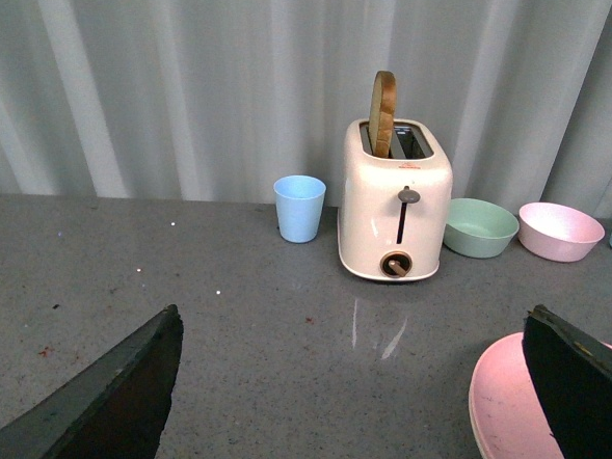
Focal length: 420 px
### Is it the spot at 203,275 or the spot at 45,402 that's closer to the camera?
The spot at 45,402

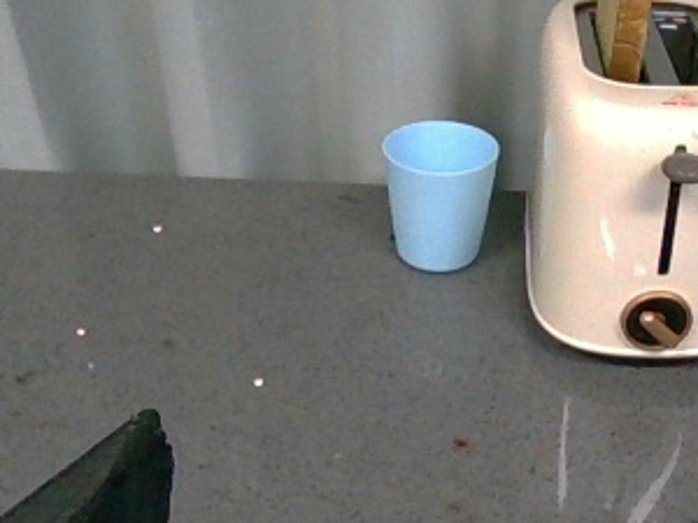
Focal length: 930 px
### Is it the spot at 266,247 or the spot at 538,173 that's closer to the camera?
The spot at 538,173

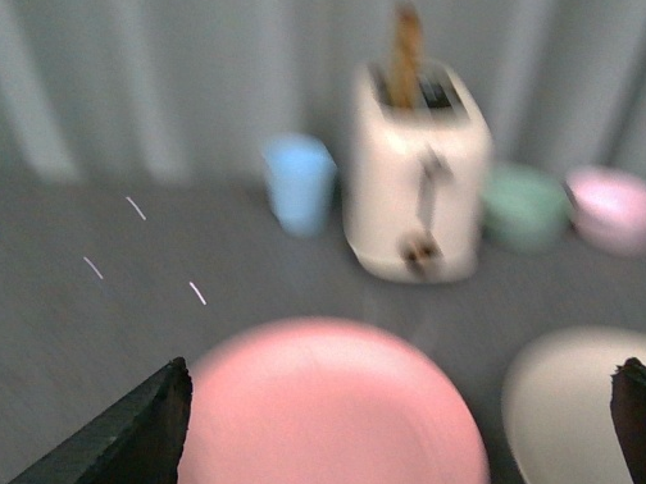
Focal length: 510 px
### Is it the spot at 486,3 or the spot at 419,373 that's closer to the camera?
The spot at 419,373

